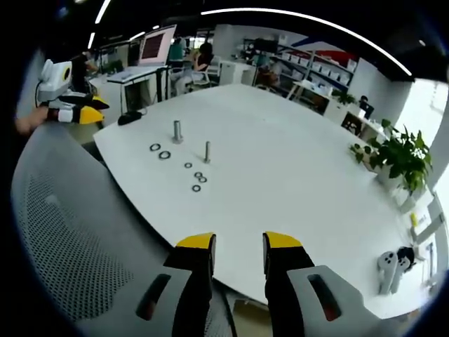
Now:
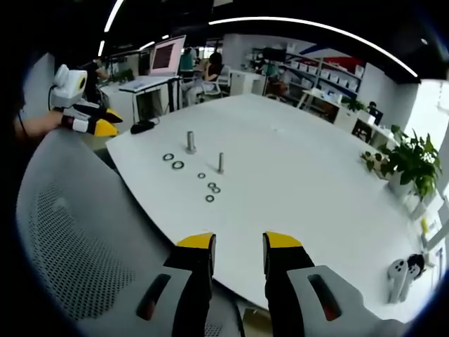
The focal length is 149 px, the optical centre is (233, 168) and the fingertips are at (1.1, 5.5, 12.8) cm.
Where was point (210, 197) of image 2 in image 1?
[197, 187]
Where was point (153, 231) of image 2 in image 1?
[141, 224]
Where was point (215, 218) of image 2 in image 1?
[202, 209]
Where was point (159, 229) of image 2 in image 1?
[147, 222]
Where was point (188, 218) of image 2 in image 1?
[175, 209]
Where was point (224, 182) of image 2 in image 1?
[211, 172]
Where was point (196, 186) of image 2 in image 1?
[182, 176]
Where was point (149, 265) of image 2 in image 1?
[140, 259]
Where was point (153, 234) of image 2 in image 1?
[141, 227]
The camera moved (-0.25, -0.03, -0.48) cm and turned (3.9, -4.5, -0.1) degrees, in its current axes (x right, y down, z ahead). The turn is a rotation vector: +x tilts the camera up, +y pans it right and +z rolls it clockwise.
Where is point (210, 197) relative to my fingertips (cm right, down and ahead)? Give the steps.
Match in image 1: (197, 187)
Lens distortion: small
Without the rotation = (197, 187) rotated by (-3.9, 4.5, 0.1) degrees = (209, 197)
Parallax in x = 209 - 210 = -1 px, too small to triangulate
Depth by eye ≈ 32.6 cm
Right of the camera ≈ -5.2 cm
Down from the camera ≈ 6.6 cm
From the fingertips = (right, down, depth) - fingertips = (-5.2, 6.6, 32.6) - (1.1, 5.5, 12.8) = (-6.3, 1.1, 19.8) cm
If I closed now, would that point be between the fingertips? no
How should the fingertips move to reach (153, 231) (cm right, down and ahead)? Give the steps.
Match in image 1: (141, 224)
Lens distortion: too large to triangulate
Depth by eye ≈ 24.9 cm
Right of the camera ≈ -16.1 cm
Down from the camera ≈ 12.8 cm
From the fingertips = (right, down, depth) - fingertips = (-16.1, 12.8, 24.9) - (1.1, 5.5, 12.8) = (-17.2, 7.3, 12.1) cm
If I closed now, would that point be between the fingertips? no
